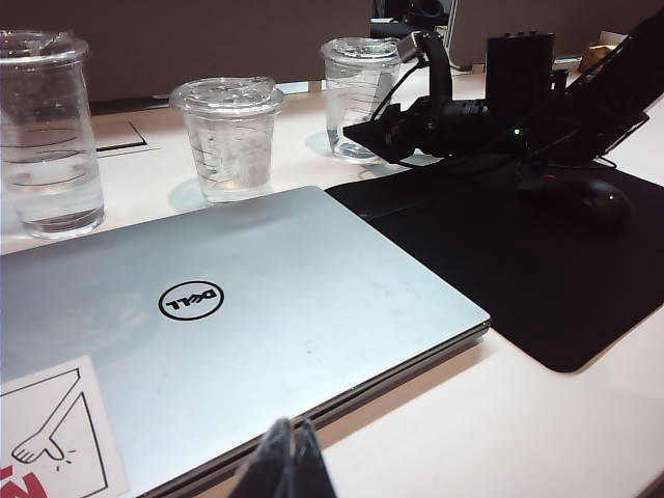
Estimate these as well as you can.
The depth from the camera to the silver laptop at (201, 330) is 28 centimetres.
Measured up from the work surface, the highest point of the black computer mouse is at 3 centimetres.
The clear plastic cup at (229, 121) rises 11 centimetres from the work surface.
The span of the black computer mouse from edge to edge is 5 centimetres.
